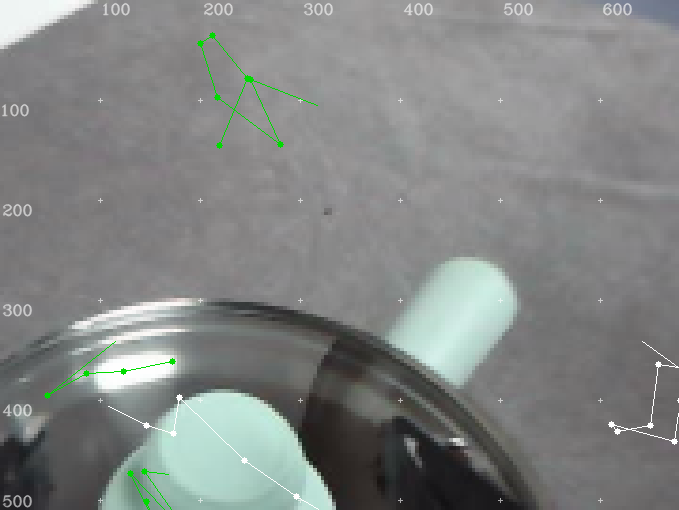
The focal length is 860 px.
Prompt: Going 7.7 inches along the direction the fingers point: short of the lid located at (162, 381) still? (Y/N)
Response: N

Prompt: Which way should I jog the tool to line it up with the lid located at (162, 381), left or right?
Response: left

